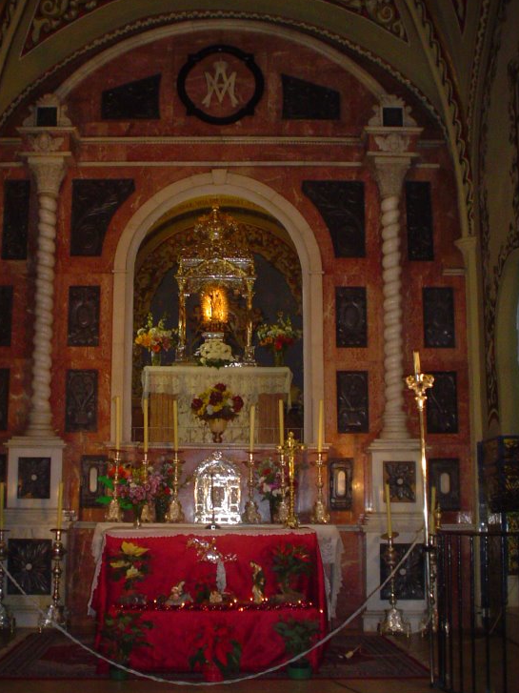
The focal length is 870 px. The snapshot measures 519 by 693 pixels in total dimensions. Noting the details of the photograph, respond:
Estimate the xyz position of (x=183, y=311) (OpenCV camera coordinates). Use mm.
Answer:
(-1020, -468, 11627)

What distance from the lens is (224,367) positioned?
10.3 m

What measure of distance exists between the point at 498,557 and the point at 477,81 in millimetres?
5248

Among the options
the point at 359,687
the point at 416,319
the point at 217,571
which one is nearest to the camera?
the point at 359,687

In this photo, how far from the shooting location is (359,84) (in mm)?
11012

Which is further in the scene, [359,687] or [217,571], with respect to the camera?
[217,571]

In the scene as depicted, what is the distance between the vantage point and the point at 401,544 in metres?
9.46

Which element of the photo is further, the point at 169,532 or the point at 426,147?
the point at 426,147

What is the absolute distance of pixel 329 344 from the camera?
10.3m

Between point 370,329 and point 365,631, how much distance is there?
3477 millimetres

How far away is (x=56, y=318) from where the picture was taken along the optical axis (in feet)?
33.5

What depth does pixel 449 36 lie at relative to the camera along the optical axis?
33.7ft

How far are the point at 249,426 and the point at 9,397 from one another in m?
2.81

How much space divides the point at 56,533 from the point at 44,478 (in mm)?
1555

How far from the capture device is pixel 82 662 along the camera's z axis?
6.67 m

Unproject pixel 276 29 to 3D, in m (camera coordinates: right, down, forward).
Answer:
(0.21, -3.93, 11.08)

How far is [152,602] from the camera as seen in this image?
6429mm

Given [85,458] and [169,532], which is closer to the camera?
[169,532]

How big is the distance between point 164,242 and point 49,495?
549cm

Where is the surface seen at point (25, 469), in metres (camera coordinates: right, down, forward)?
(-2.62, 1.37, 9.54)

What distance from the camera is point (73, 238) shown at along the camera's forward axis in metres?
10.5

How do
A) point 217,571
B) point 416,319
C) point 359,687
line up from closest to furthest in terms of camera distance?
point 359,687
point 217,571
point 416,319

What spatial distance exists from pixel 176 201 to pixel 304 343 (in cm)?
232
